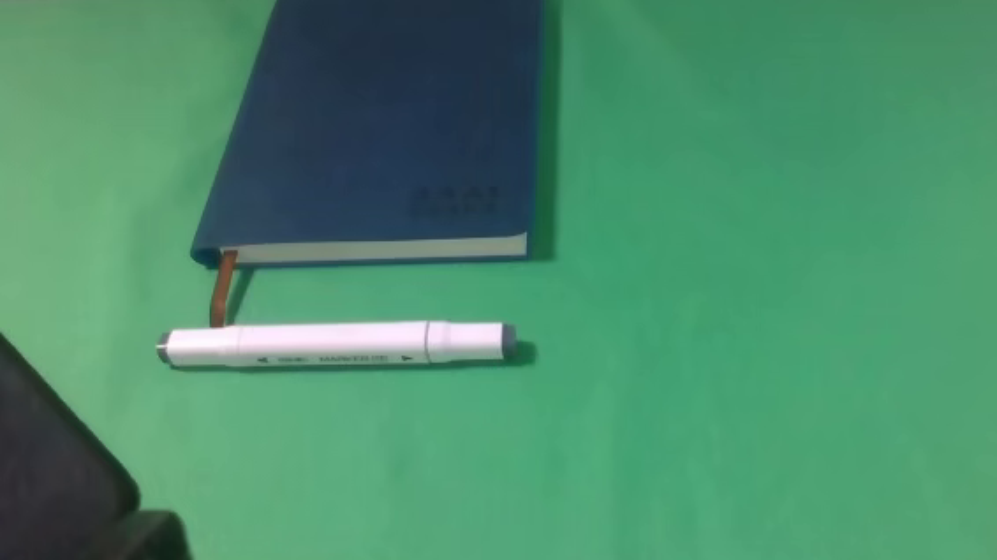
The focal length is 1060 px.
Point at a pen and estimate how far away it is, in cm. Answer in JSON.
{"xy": [335, 342], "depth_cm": 44.5}
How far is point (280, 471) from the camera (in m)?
0.426
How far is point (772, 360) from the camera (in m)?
0.445
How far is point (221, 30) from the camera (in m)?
0.638
